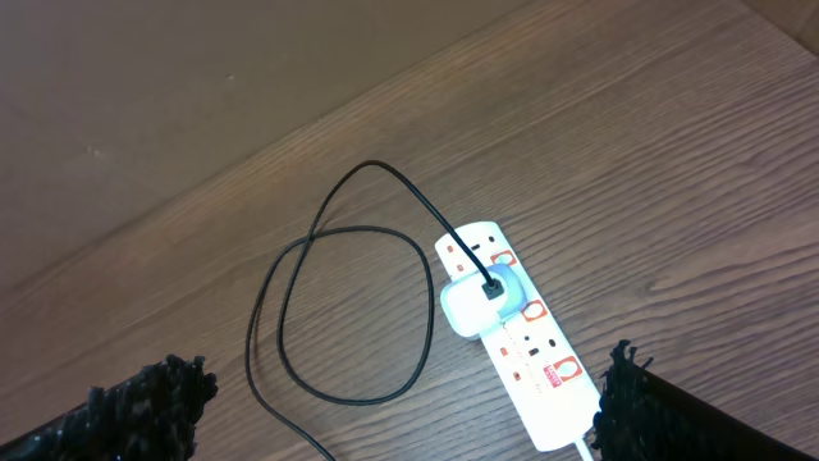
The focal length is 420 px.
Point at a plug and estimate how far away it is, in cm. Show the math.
Pixel: (479, 305)
Edge pixels: (447, 319), (518, 280)
Size in the image = sqrt((518 - 447)^2 + (319 - 280)^2) = 81 px
Real size: about 6.8 cm
Depth = focal length * real size / size in the image = 420 * 6.8 / 81 = 35.3 cm
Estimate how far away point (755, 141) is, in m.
0.387
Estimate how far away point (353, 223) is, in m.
0.488
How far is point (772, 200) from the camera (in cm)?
36.4
